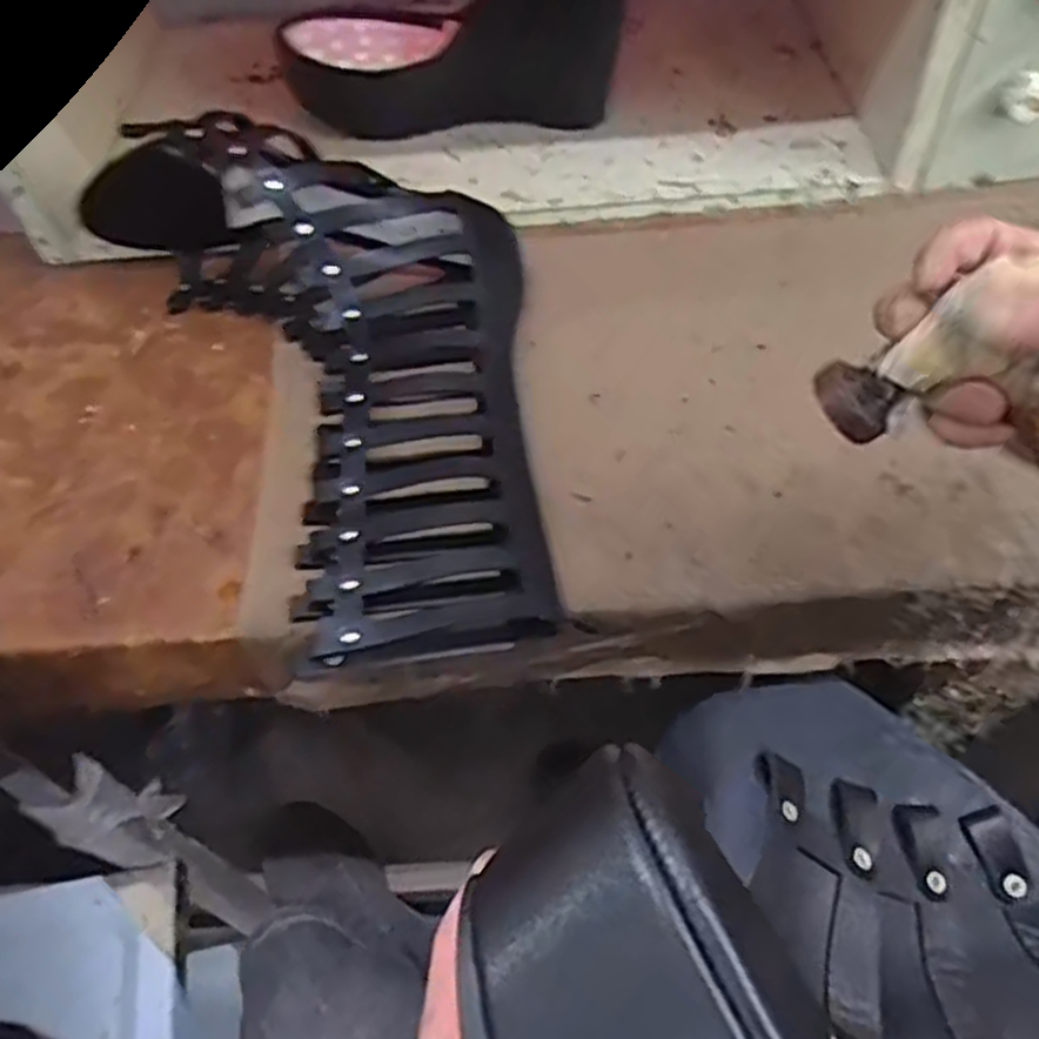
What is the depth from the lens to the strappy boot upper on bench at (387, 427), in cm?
50.1
